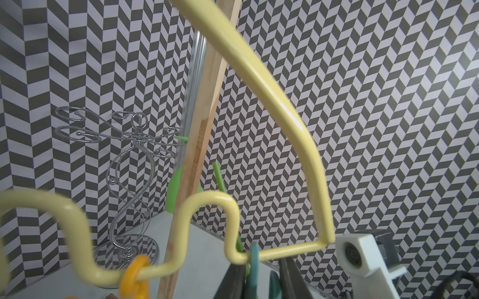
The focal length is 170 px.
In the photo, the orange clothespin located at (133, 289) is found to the left of the gripper.
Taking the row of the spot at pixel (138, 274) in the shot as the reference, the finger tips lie above it.
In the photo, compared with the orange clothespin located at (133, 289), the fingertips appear higher.
